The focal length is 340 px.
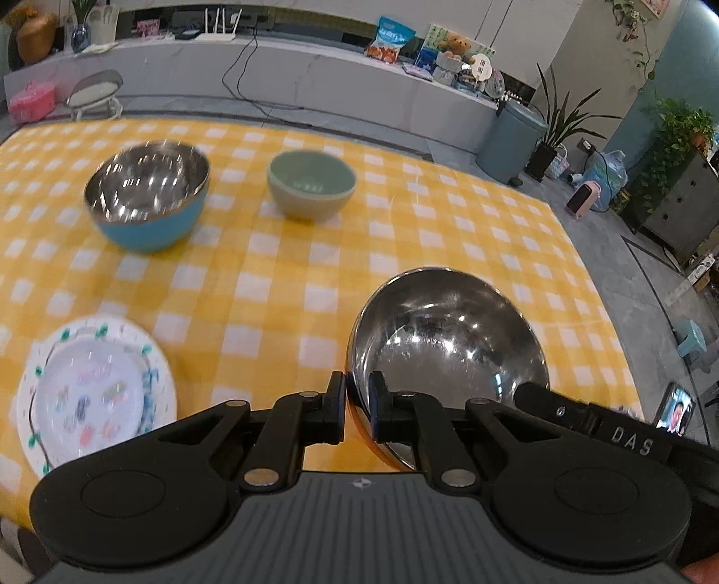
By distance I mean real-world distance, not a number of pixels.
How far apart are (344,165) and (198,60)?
142.7 centimetres

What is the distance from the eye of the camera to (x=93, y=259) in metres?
0.248

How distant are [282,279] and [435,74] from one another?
1.610 m

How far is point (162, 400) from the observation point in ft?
0.624

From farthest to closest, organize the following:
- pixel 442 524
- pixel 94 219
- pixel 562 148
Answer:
pixel 562 148 > pixel 94 219 > pixel 442 524

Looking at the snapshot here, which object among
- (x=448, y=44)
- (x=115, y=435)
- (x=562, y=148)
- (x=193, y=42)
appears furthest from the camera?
(x=562, y=148)

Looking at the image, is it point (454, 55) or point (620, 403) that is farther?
point (454, 55)

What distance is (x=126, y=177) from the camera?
25.2cm

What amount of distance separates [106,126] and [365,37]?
4.802ft

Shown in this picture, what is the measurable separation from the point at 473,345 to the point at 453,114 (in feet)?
5.274

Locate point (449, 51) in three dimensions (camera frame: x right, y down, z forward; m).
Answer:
(0.437, -1.210, 1.282)

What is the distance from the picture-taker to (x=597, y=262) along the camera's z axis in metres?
1.382

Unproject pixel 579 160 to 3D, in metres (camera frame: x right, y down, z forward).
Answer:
(1.516, -0.950, 1.822)

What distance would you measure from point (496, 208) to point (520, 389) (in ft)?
1.320

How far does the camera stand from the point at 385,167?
0.472 metres

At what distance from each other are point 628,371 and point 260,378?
493mm

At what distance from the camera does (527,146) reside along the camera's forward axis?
1338mm

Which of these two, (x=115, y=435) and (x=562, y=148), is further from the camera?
(x=562, y=148)

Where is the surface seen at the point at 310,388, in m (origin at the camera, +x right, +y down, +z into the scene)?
(-0.038, 0.069, 0.248)

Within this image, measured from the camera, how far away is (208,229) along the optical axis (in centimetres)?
31.1

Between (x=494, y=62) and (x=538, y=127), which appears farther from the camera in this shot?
(x=494, y=62)

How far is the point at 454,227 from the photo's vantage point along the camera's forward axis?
427mm

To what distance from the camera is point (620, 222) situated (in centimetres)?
195.7
